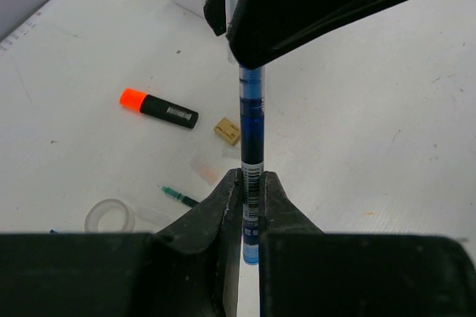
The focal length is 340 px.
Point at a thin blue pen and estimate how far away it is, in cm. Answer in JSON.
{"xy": [252, 78], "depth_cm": 12.1}
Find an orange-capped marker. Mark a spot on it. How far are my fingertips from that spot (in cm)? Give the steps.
Where the fingertips would meet: pixel (253, 179), depth ≈ 14.9 cm
Orange-capped marker: pixel (137, 100), depth ≈ 44.0 cm
Ahead = object depth - fingertip depth = 44.0 - 14.9 = 29.1 cm
Right of the fingertips ≈ -16.4 cm
Down from the fingertips ≈ -7.1 cm
Distance = √(ahead² + right² + down²) = √(29.1² + (-16.4)² + (-7.1)²) = 34.1 cm
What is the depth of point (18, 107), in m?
0.452
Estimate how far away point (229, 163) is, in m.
0.421
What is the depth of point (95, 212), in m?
0.381
